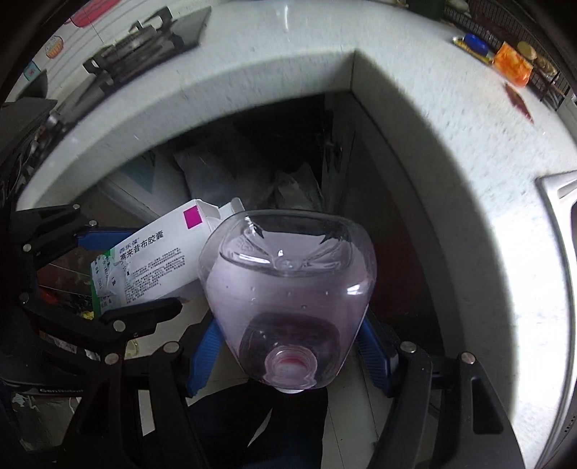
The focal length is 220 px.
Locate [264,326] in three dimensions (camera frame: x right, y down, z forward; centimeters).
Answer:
(-1.0, 3.2, 8.4)

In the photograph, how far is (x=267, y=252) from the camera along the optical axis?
85 mm

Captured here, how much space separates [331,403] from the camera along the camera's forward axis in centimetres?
68.2

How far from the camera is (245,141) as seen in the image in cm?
46.9

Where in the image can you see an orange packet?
[512,67]

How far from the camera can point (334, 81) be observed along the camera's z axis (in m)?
0.151

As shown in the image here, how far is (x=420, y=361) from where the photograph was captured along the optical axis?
6.1cm

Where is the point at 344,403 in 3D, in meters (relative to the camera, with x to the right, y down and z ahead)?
(0.214, 0.609, 0.677)

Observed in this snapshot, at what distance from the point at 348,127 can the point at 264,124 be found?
0.288m

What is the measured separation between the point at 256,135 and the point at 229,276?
0.474m

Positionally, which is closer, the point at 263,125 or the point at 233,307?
the point at 233,307

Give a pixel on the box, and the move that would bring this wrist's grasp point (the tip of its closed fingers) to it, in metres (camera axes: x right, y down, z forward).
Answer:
(155,260), offset (-0.089, -0.027, -0.004)

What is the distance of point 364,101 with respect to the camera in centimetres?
14.9

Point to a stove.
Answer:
(144, 40)

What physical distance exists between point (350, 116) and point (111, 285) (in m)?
0.263

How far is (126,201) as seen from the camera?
0.277 m

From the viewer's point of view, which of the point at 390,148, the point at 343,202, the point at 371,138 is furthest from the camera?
the point at 343,202

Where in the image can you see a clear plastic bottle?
(289, 285)

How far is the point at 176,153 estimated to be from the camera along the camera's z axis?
38.2cm

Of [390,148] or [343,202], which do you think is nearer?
[390,148]

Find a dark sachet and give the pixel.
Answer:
(519, 103)
